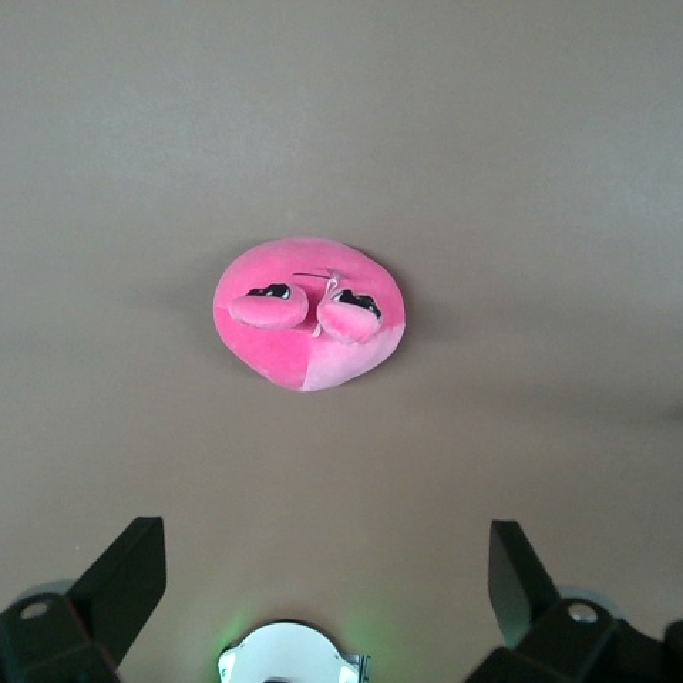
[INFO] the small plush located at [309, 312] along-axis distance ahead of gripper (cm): 31.3
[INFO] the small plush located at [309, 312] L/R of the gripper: left
